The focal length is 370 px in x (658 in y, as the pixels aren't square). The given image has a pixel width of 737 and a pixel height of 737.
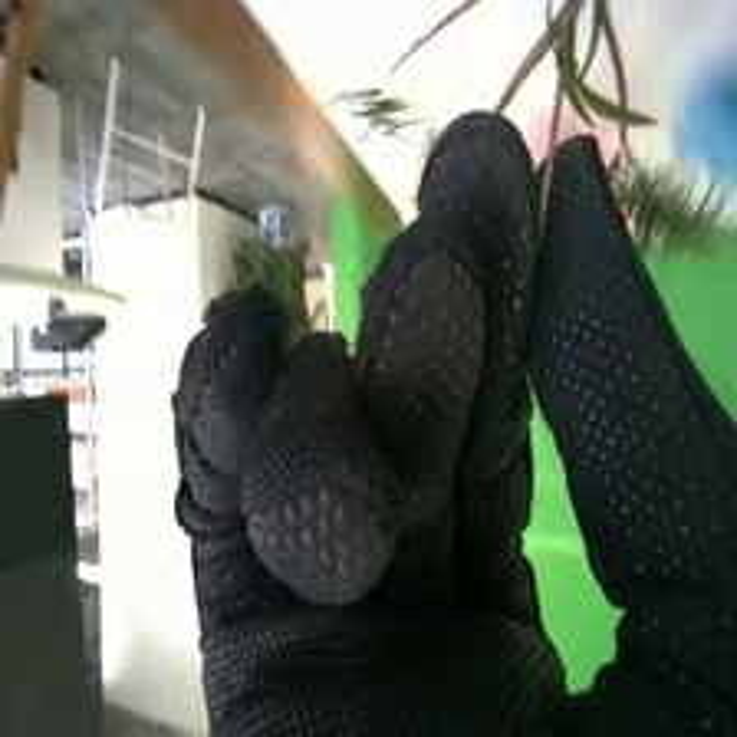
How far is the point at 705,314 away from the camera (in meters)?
1.022

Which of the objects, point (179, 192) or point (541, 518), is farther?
point (179, 192)

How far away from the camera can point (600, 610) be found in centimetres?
112.8

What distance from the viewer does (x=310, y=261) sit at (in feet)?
10.318

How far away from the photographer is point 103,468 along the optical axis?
9.241 ft

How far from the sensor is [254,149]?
2044mm

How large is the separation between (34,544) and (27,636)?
7.8 cm

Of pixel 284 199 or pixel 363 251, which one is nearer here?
pixel 363 251

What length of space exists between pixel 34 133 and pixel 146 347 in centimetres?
114.2

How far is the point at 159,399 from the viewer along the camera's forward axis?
2.729m

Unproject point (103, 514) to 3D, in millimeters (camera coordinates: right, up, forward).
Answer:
(-2060, -642, 2826)

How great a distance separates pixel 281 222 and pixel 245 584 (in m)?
2.961

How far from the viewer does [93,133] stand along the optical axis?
6.426ft

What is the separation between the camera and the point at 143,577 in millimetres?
2772

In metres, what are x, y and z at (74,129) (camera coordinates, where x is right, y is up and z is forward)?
(-1.569, 0.700, 1.938)

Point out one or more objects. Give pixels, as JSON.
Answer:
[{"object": "thin-leaved stem", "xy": [570, 64]}]

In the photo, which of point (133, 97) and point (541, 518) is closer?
point (541, 518)

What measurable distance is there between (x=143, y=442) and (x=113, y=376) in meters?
0.368
